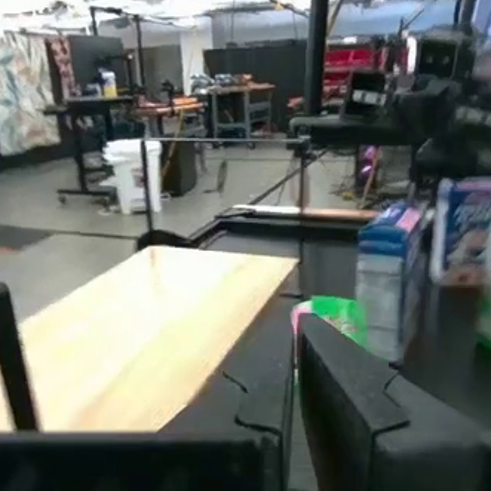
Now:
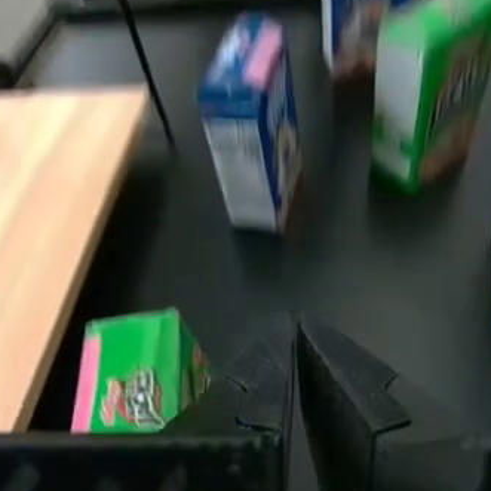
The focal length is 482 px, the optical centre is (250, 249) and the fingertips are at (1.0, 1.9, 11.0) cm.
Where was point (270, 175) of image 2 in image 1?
[402, 306]
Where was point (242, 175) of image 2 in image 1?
[380, 299]
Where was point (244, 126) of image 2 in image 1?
[390, 262]
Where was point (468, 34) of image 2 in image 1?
out of view
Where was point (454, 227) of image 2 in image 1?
out of view
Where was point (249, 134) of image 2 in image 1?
[393, 268]
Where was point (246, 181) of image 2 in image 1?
[383, 305]
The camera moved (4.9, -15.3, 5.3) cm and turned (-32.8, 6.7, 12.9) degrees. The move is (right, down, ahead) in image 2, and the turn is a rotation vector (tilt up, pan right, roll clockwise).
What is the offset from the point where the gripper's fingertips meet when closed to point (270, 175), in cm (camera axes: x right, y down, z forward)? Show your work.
Same point in image 1: (402, 306)
Lens distortion: small
With the camera's turn undone = (402, 306) rotated by (32.8, -6.7, -12.9) degrees = (332, -16)
Parallax in y = -16 - 175 = -191 px
Pixels from centre = -16 - 249 = -265 px
Depth = (focal length × move down - pixels from centre × move ahead) / parallax = (482 × (-15.3) - (-265) × 5.3) / (-191) = (-7374.6 - (-1404.5)) / (-191) = -5970.1 / (-191) = 31.3 cm
Right of the camera = (x - centre x) × depth / focal length = (270 - 250) × 31.3 / 482 = 1.3 cm
Down from the camera = (y - centre y) × depth / focal length = (175 - 249) × 31.3 / 482 = -4.8 cm
From the fingertips = (right, down, depth) - fingertips = (1.3, -4.8, 31.3) - (1.0, 1.9, 11.0) = (0.3, -6.7, 20.3) cm
Would closing now pinch that exact spot? no
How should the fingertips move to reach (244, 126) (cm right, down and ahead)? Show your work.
Same point in image 1: (390, 262)
Lens distortion: small
With the camera's turn undone = (390, 262) rotated by (32.8, -6.7, -12.9) degrees = (314, -70)
Parallax in y = -70 - 126 = -196 px
Pixels from centre = -70 - 249 = -319 px
Depth = (focal length × move down - pixels from centre × move ahead) / parallax = (482 × (-15.3) - (-319) × 5.3) / (-196) = (-7374.6 - (-1690.7)) / (-196) = -5683.9 / (-196) = 29.0 cm
Right of the camera = (x - centre x) × depth / focal length = (244 - 250) × 29.0 / 482 = -0.4 cm
Down from the camera = (y - centre y) × depth / focal length = (126 - 249) × 29.0 / 482 = -7.4 cm
From the fingertips = (right, down, depth) - fingertips = (-0.4, -7.4, 29.0) - (1.0, 1.9, 11.0) = (-1.4, -9.3, 18.0) cm
Would closing now pinch that exact spot? no
